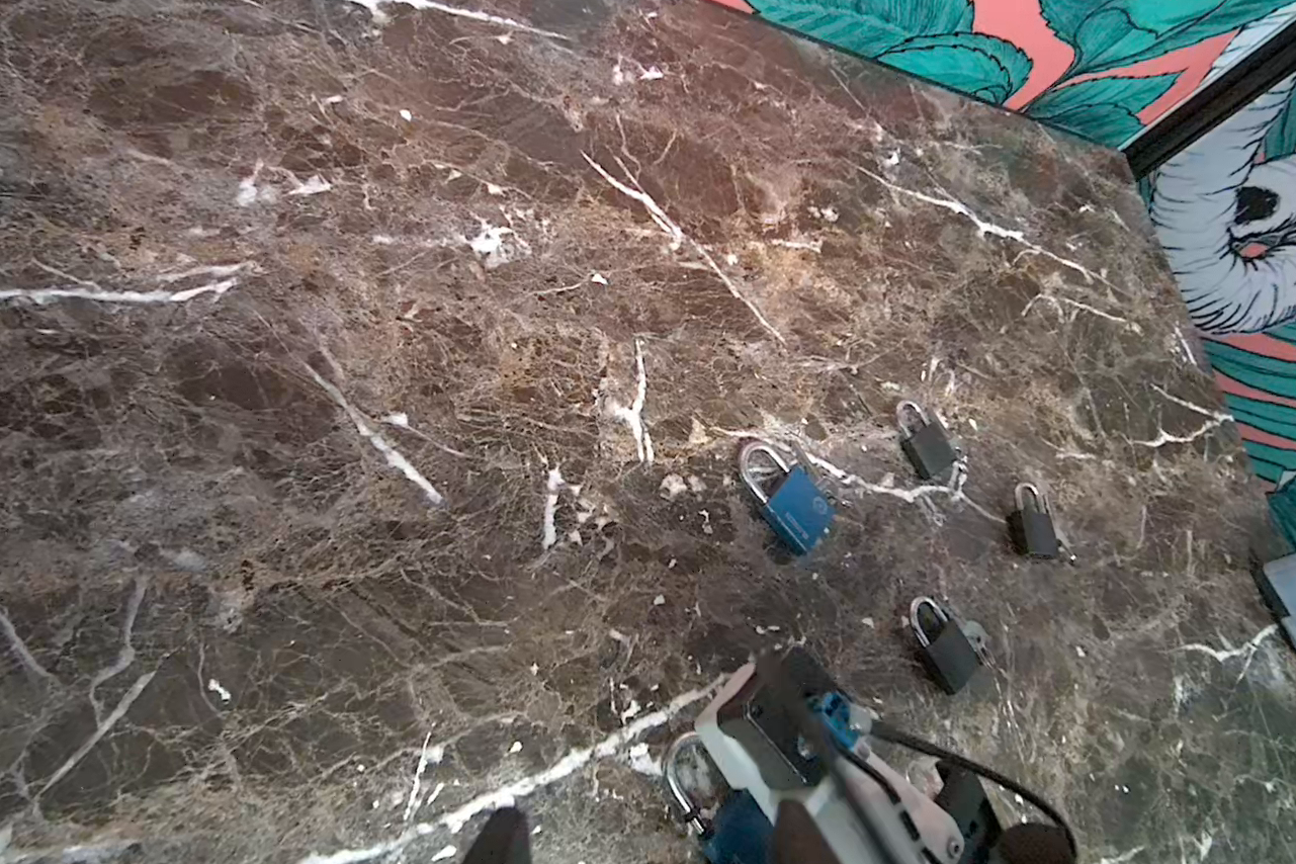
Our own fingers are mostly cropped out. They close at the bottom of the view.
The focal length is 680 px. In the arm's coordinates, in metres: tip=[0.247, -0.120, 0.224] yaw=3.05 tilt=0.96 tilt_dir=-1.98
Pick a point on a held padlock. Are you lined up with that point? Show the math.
Held padlock: at (737, 835)
Where the gripper would land if lowered straight down: (411, 805)
Gap right in the picture ≈ 0.137 m
Gap up in the picture ≈ -0.014 m
Picture right, in the arm's axes = (cos(yaw), sin(yaw)) = (cos(3.05), sin(3.05)) = (-0.996, 0.091)
Picture up, in the arm's axes = (-sin(yaw), cos(yaw)) = (-0.091, -0.996)
Move = gap right × picture right + gap up × picture up = 0.137 × (-0.996, 0.091) + (-0.014) × (-0.091, -0.996) = (-0.135, 0.026) m
Target = tip + move = (0.247, -0.120) + (-0.135, 0.026) = (0.112, -0.094) m
Distance to move = √((-0.135)² + 0.026²) = 0.137 m
Lined up (within 0.02 m)? 0.137 ≥ 0.02, so no
